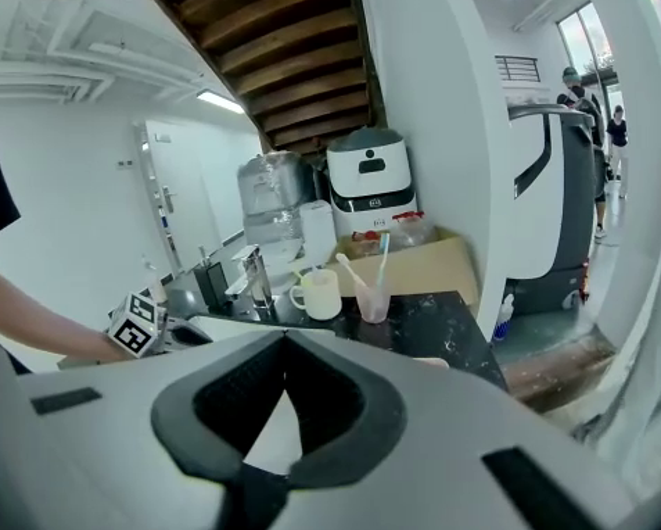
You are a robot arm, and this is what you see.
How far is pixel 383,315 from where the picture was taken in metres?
About 0.46 metres
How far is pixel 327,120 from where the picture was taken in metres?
About 2.03 metres
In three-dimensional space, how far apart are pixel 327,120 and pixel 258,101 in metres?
About 0.80 metres
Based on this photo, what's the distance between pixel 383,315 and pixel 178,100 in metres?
About 3.42 metres
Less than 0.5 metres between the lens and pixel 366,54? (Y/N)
N
